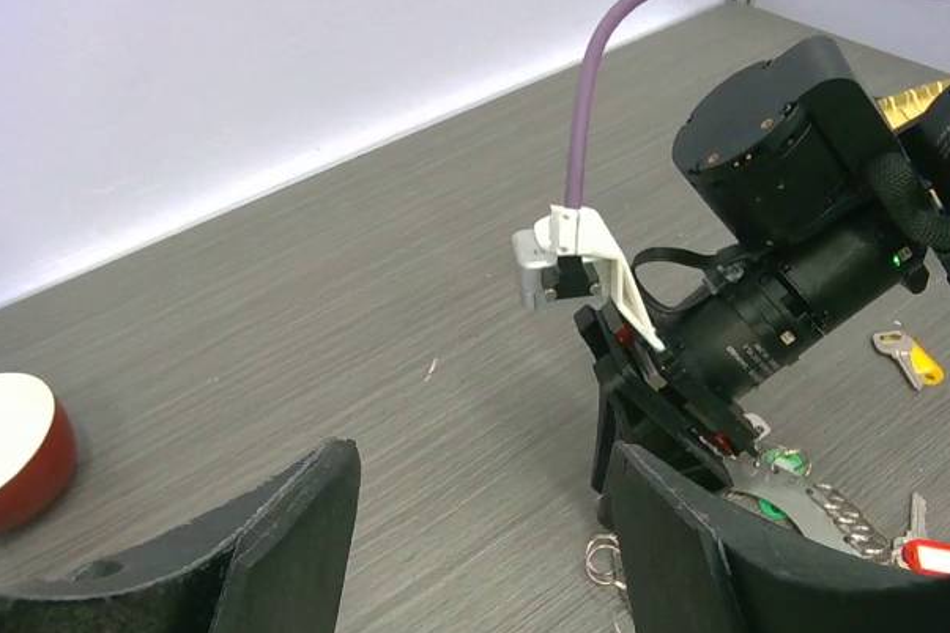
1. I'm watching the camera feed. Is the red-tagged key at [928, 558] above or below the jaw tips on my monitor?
Below
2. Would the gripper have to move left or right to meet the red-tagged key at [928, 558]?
Right
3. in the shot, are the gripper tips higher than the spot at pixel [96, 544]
Yes
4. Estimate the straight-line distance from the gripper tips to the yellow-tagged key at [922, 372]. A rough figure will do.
41 cm
